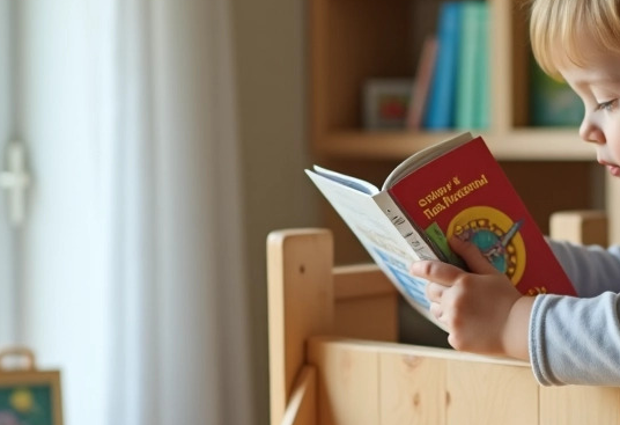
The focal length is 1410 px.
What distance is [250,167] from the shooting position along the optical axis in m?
2.94

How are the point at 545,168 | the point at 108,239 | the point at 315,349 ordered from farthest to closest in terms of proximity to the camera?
1. the point at 545,168
2. the point at 108,239
3. the point at 315,349

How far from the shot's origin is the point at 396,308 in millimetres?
1626

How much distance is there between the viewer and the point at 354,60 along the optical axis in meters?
3.13

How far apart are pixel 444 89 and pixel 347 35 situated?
0.30 m

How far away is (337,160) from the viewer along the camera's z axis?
10.4 feet

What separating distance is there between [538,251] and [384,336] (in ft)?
1.22

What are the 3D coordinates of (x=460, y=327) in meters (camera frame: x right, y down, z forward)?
(0.12, 0.09, 1.16)

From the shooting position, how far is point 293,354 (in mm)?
1392

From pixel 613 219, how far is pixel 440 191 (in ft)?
4.94

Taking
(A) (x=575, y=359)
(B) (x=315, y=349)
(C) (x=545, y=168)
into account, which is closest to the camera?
(A) (x=575, y=359)

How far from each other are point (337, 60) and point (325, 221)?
1.16 feet

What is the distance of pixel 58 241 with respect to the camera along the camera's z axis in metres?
2.74

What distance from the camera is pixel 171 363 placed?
2.57 meters

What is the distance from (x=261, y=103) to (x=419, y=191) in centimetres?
183

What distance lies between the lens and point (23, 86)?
278 centimetres

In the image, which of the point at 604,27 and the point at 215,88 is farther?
the point at 215,88

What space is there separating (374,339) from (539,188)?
146cm

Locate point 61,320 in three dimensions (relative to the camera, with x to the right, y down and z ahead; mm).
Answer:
(-463, 201, 2732)

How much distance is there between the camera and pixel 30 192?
2772 millimetres

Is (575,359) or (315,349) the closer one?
(575,359)

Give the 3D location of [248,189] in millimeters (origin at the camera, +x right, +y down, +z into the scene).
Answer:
(-126, -48, 2941)

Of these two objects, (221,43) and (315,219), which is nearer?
(221,43)
